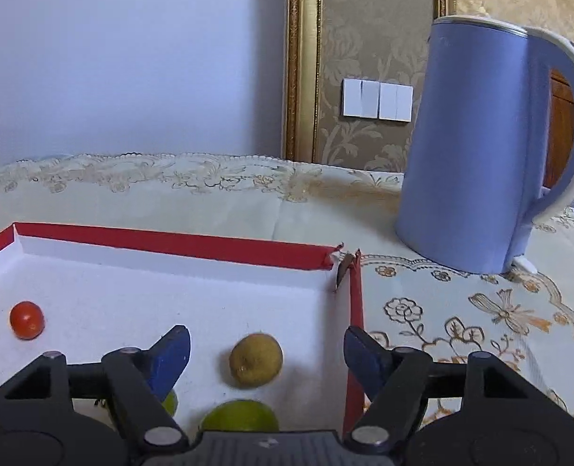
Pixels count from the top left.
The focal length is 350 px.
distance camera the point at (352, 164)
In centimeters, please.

around 83 centimeters

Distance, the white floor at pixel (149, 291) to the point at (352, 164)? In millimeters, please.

around 678 millimeters

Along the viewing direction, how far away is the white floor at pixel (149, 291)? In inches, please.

around 10 inches

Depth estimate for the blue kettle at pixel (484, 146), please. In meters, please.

around 0.26 meters

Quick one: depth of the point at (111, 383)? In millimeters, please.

around 71 millimeters

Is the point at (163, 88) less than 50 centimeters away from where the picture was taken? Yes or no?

no

